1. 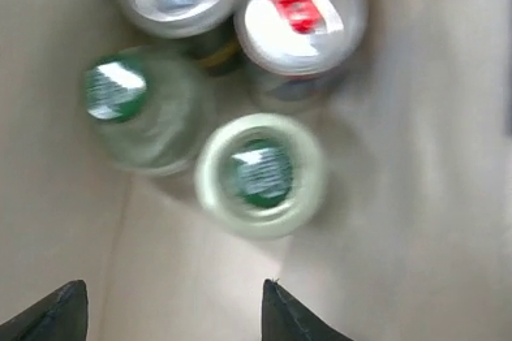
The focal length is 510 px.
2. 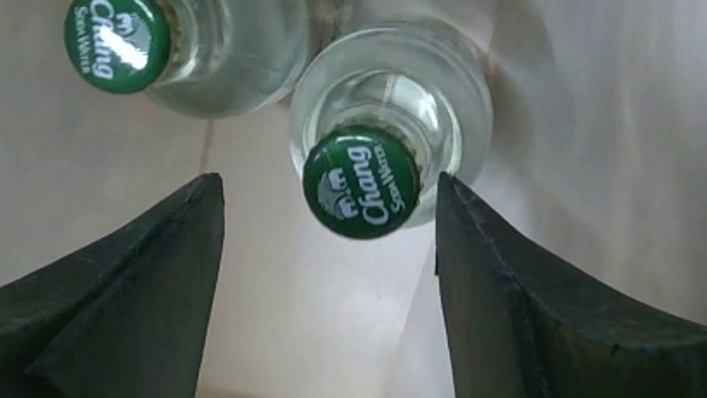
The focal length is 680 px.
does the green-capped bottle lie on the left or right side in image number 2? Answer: Left
